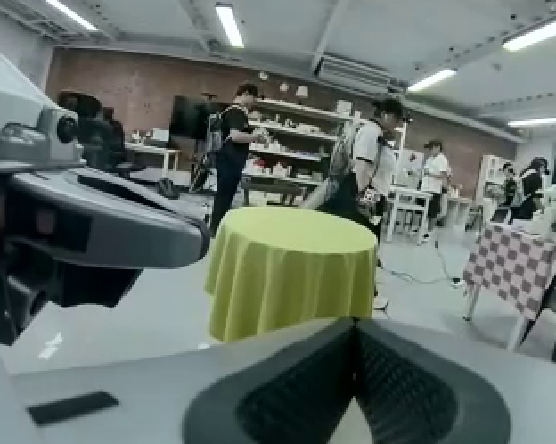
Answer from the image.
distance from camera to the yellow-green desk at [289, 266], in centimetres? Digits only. 82
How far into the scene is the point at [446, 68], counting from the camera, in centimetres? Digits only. 274
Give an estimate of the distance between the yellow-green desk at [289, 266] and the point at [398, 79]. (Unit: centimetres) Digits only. 480
